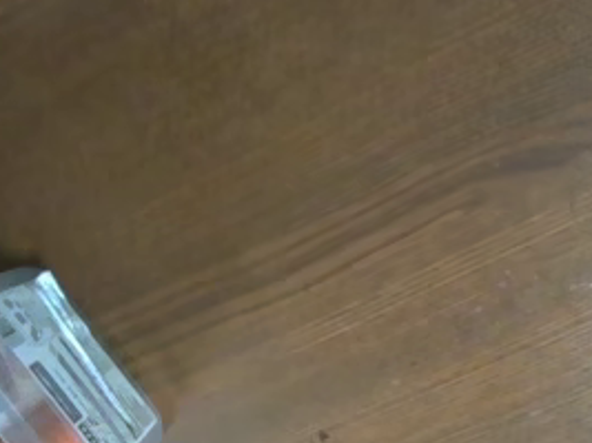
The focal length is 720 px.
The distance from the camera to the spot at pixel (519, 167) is 32cm.
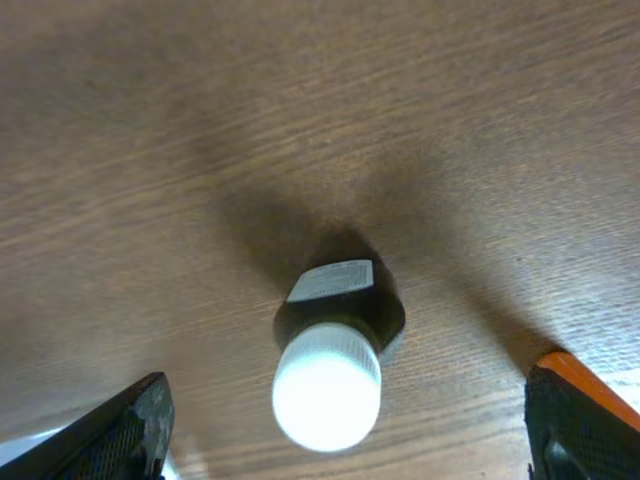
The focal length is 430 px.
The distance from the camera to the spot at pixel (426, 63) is 21cm.
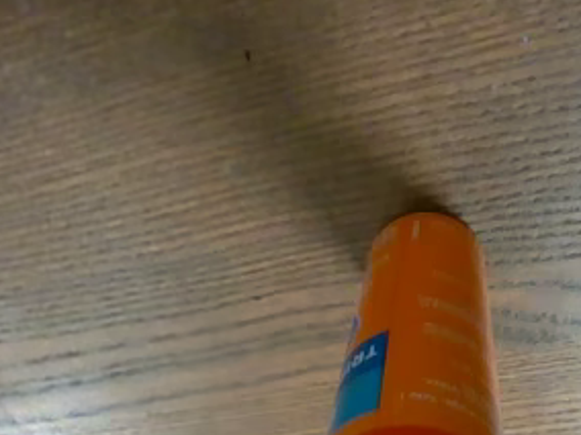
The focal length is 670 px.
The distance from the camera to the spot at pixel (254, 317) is 17cm.
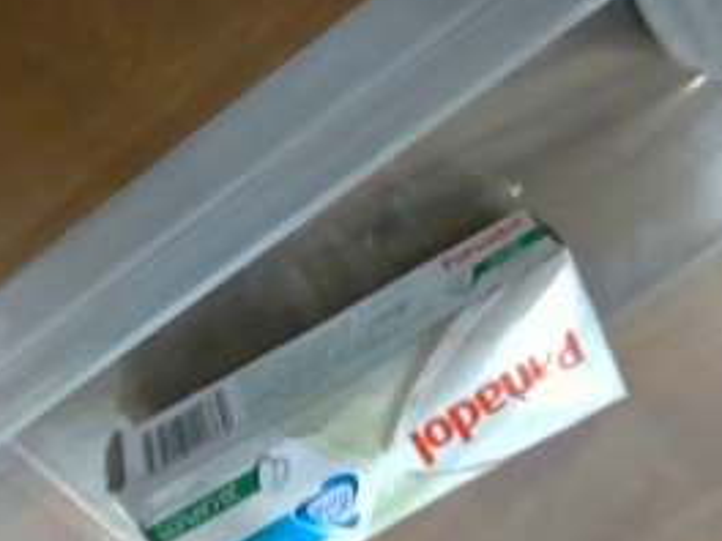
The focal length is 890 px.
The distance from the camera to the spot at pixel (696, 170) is 24cm.
